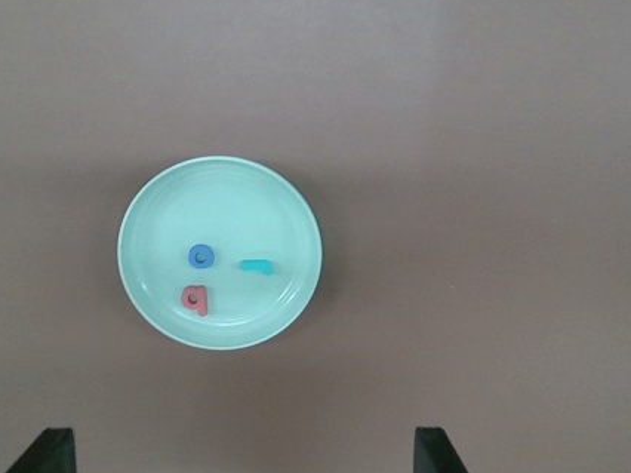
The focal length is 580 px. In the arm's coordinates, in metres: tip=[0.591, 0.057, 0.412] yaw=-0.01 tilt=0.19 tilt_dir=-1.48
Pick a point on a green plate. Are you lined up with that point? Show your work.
Green plate: pixel (150, 218)
Where the gripper would land: (262, 173)
Offset right in the picture: about -0.112 m
Offset up in the picture: about -0.043 m
Picture right, in the arm's axes = (cos(yaw), sin(yaw)) = (cos(-0.01), sin(-0.01)) = (1.000, -0.010)
Picture up, in the arm's axes = (-sin(yaw), cos(yaw)) = (0.010, 1.000)
Move = offset right * picture right + offset up * picture up = -0.112 * (1.000, -0.010) + (-0.043) * (0.010, 1.000) = (-0.112, -0.042) m
Target = tip + move = (0.591, 0.057) + (-0.112, -0.042) = (0.479, 0.015) m
Length of the move = sqrt((-0.112)^2 + (-0.042)^2) = 0.120 m
Lined up (within 0.02 m)? 0.120 >= 0.02, so no
